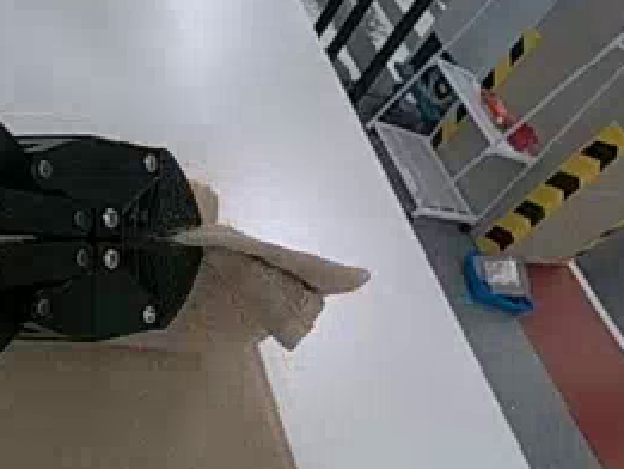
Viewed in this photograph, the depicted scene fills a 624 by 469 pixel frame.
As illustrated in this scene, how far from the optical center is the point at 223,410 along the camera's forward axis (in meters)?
0.309

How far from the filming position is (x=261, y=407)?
1.050 feet

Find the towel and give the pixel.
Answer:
(261, 293)

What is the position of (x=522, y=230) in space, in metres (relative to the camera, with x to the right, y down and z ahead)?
(0.942, -0.016, 2.227)

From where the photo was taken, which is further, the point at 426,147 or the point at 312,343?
the point at 426,147

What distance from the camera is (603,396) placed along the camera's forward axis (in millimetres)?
2193

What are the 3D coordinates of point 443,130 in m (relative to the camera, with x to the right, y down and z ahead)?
(0.675, -0.532, 2.594)

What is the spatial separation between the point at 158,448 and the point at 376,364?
186 millimetres

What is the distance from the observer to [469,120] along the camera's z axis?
2465 mm

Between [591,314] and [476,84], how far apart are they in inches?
55.14

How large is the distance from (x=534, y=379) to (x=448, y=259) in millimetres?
594

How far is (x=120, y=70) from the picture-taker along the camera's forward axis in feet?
1.594

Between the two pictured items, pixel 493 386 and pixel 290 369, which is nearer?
pixel 290 369

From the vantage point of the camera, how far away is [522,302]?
2.147 meters

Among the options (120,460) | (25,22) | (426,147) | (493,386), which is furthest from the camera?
(426,147)

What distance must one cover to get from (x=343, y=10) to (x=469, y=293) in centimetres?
223.8

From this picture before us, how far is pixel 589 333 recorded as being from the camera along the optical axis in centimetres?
248.6

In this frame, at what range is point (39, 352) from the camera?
0.924 ft
